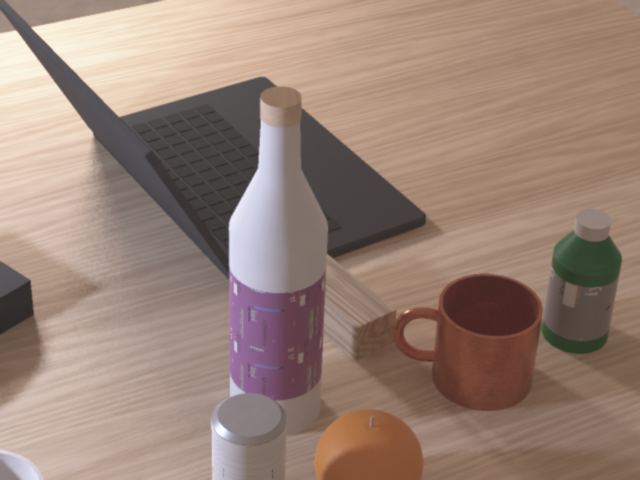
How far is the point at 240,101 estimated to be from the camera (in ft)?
5.44

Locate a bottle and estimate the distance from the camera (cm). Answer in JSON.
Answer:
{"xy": [582, 286], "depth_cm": 130.8}

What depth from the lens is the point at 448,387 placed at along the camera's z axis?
4.234ft

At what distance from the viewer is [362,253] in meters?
1.46

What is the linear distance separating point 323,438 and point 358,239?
13.01 inches

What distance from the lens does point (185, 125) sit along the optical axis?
1614 millimetres

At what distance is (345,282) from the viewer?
1362 mm

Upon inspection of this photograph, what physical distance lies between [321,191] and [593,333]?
1.077ft

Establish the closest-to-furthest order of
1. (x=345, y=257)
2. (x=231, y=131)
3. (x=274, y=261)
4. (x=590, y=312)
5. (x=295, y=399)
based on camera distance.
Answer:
(x=274, y=261)
(x=295, y=399)
(x=590, y=312)
(x=345, y=257)
(x=231, y=131)

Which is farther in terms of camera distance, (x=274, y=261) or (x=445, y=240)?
(x=445, y=240)

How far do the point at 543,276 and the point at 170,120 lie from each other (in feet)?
1.45

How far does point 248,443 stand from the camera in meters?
1.06

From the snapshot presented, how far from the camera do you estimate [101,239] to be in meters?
1.47

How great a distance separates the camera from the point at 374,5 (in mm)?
1876

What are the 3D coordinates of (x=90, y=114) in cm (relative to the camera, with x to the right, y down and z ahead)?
(-21.8, -11.9, 144.9)

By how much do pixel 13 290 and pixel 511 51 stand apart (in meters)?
0.72

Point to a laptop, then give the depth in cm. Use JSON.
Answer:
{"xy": [227, 160], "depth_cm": 156.4}

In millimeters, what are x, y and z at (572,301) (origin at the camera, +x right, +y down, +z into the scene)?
(218, 53, 1320)

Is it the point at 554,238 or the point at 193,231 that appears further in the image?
the point at 554,238
